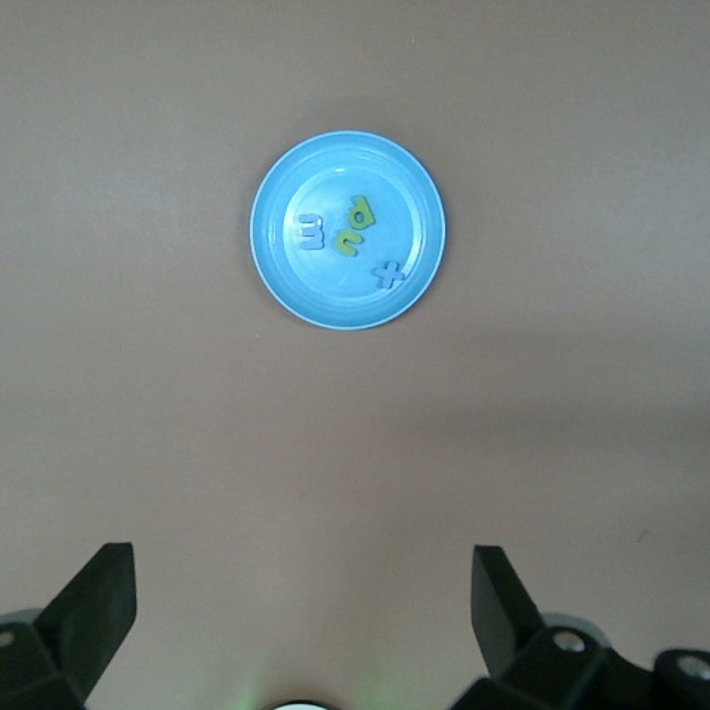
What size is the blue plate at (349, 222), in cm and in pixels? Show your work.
Real size ~ 19.8 cm
Edges: (347, 132), (347, 329)
Size in the image = 329 - 132 = 197 px
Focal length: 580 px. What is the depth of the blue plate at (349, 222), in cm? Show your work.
Depth = focal length * real size / size in the image = 580 * 19.8 / 197 = 58.3 cm
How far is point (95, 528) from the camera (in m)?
0.68
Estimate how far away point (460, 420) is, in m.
0.64
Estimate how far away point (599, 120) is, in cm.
57.9
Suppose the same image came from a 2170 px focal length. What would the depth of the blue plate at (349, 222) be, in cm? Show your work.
Depth = focal length * real size / size in the image = 2170 * 19.8 / 197 = 218.1 cm
